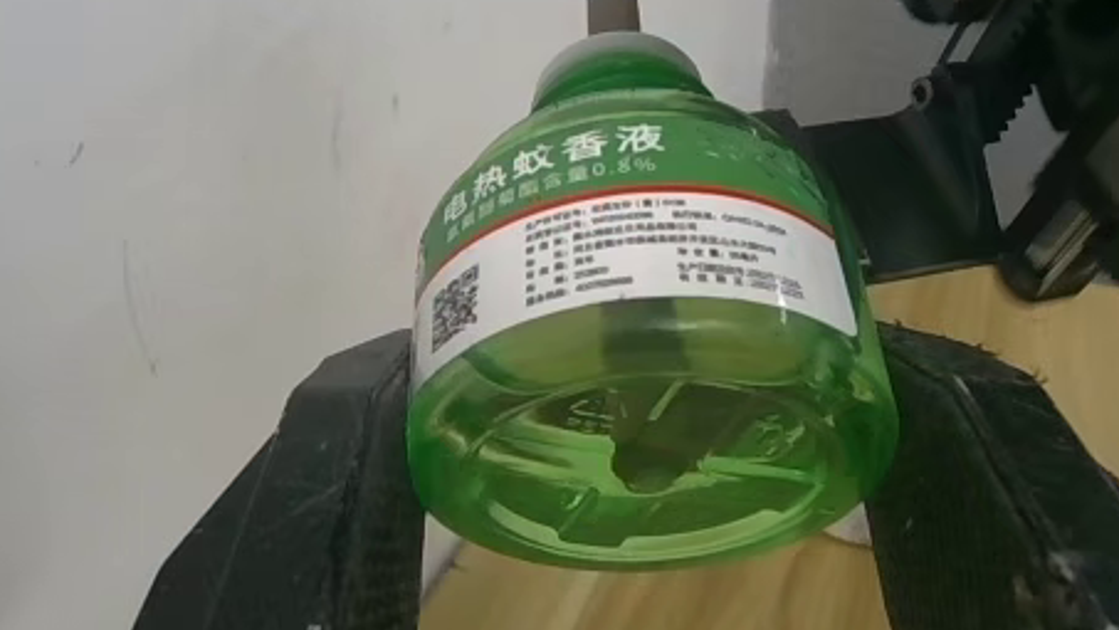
Operator: Can I get the width of the bottle?
Robot: About 1.7in.
Operator: In this picture, how far from the camera is the bottle?
Robot: About 2.6in.
